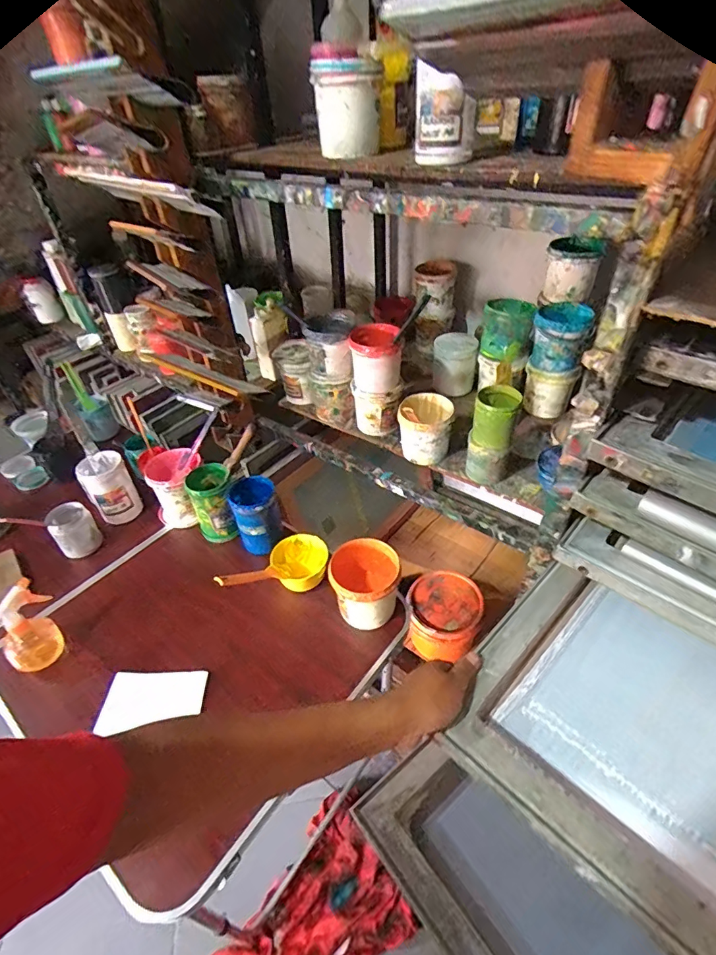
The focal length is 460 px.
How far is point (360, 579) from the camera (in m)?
0.81
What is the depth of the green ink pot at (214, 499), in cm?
103.1
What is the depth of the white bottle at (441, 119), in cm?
71.4
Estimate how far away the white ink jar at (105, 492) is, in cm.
109.4
